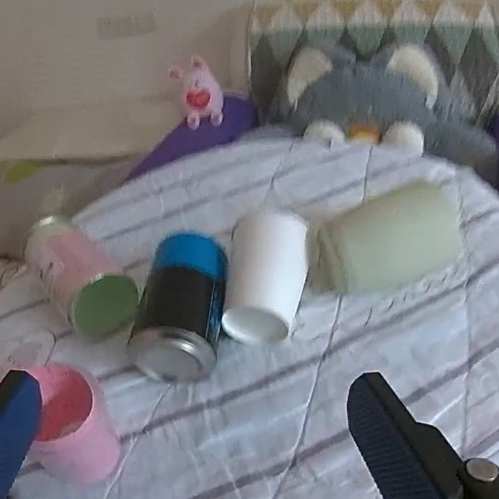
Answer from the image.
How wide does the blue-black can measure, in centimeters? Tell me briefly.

Close to 6.1 cm.

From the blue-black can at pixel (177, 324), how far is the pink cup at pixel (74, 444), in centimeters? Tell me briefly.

Around 10.8 cm.

